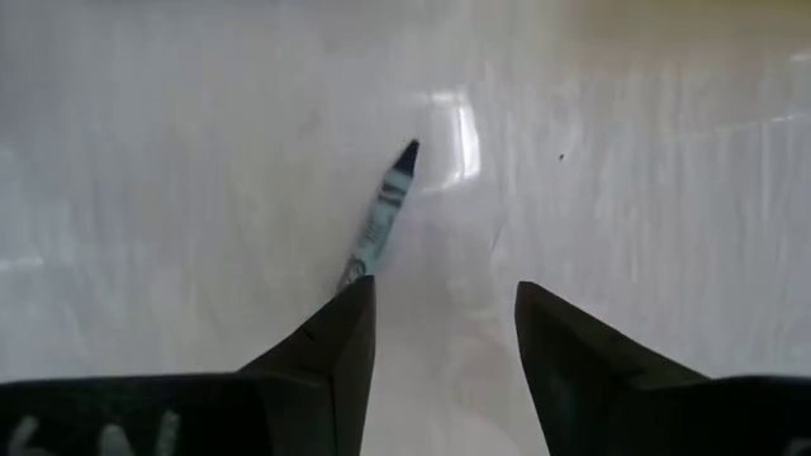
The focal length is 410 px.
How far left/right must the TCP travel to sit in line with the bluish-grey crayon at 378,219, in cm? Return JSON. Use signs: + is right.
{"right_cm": -2.2}
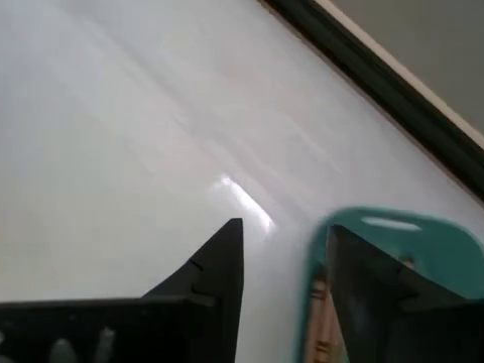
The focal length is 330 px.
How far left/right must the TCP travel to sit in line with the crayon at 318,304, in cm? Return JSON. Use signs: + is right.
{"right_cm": 3.0}
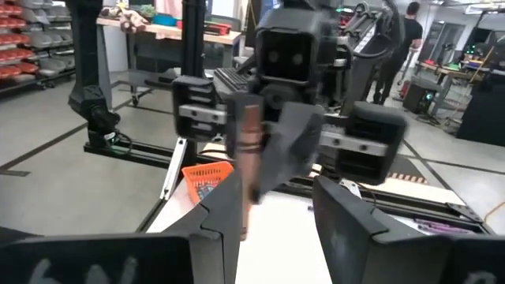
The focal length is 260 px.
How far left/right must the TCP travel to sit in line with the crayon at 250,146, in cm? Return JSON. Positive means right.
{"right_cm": -1.4}
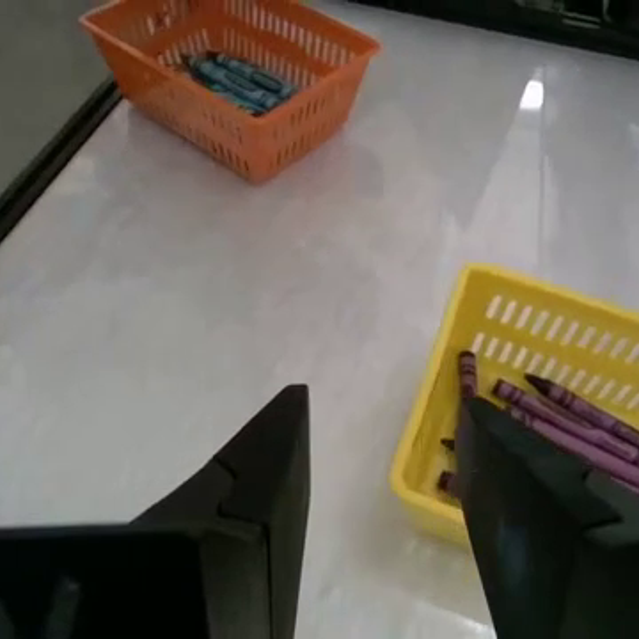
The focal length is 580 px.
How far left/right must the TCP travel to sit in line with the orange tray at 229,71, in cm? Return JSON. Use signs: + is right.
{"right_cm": -8.5}
